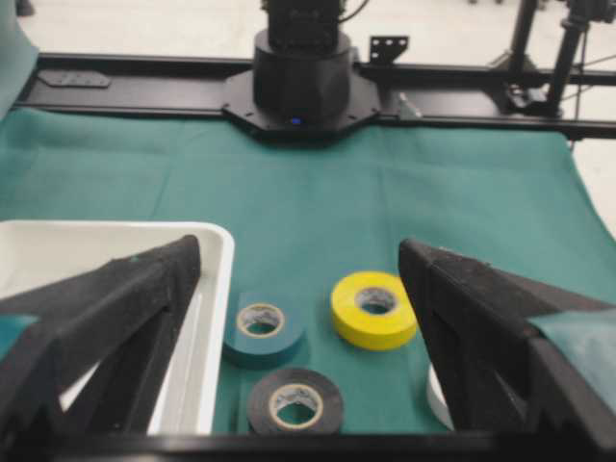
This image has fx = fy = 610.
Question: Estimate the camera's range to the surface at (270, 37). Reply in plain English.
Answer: Close to 73.7 cm.

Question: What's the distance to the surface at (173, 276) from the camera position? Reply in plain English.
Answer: It's 14.3 cm away.

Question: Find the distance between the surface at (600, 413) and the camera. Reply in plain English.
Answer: Its depth is about 8.8 cm.

